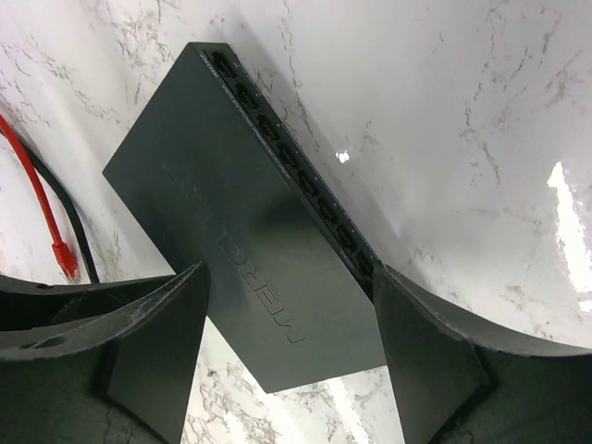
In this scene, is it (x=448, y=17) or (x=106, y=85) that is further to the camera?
(x=106, y=85)

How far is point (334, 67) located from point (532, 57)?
0.068 meters

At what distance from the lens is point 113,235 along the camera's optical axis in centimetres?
26.7

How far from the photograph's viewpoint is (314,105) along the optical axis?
0.506ft

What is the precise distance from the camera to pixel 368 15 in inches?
5.15

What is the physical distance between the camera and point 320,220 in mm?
148

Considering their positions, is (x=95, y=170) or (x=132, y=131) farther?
(x=95, y=170)

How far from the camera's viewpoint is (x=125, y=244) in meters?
0.264

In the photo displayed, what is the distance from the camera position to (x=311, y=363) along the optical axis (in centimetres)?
17.9

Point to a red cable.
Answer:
(43, 203)

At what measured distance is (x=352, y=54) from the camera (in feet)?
0.455

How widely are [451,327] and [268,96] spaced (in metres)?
0.124

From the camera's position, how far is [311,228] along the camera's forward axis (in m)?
0.148

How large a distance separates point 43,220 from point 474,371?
353 millimetres

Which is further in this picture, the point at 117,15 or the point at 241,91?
the point at 117,15

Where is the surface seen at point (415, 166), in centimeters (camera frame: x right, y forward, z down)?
(4.8, 14.4, -2.2)

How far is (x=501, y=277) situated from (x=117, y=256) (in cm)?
25.6

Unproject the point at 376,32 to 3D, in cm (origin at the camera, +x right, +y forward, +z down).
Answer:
(3.0, 13.2, -7.0)
